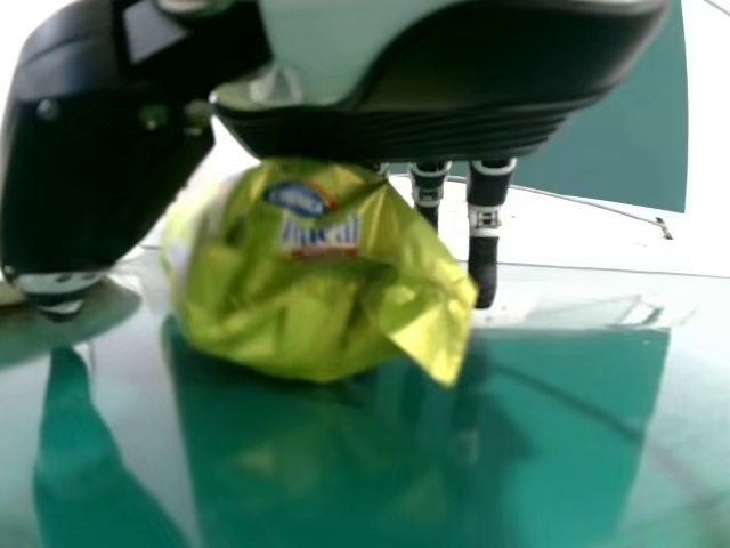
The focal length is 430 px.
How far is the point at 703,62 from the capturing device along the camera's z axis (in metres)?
0.620

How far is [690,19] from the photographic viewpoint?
23.89 inches

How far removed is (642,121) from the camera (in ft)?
1.933

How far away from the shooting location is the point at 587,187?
0.577 metres

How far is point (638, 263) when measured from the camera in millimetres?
536

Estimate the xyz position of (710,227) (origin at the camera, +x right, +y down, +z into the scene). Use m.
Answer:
(0.559, -0.081, 0.626)

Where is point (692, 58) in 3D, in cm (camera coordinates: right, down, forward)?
(56.0, -39.8, 61.4)

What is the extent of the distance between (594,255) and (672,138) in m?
0.298

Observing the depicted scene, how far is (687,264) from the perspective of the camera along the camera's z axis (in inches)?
22.08

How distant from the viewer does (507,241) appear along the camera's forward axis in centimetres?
49.6

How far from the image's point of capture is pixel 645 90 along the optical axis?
1.920 feet

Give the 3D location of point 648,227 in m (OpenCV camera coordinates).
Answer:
(0.383, -0.069, 0.568)

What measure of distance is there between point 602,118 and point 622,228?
170 millimetres

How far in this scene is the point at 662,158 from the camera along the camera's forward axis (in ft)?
1.984
